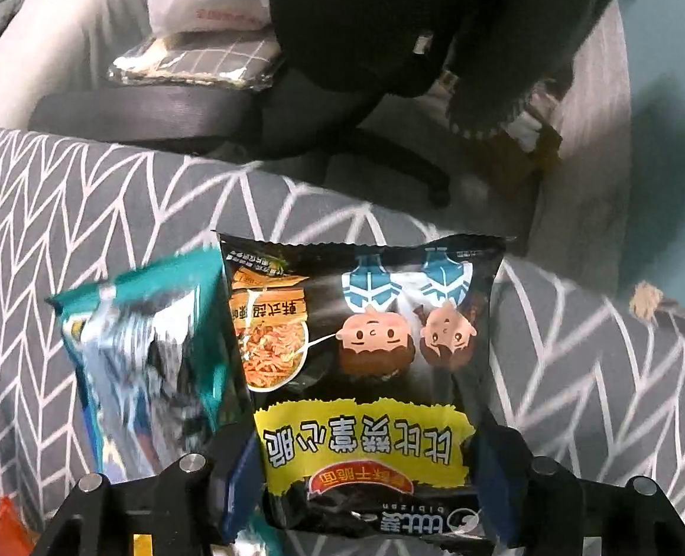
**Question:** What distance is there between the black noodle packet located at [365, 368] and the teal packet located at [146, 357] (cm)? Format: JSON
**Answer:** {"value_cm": 7.4}

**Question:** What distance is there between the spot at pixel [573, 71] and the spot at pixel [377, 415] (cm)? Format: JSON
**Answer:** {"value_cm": 100.6}

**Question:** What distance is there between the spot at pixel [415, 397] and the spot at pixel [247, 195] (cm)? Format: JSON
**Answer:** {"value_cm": 9.7}

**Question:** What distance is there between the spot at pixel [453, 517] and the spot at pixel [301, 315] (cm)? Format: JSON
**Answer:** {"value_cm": 7.3}

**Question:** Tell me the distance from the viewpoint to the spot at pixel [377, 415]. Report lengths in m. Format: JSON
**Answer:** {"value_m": 0.090}

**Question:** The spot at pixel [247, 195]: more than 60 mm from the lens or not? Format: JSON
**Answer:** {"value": true}

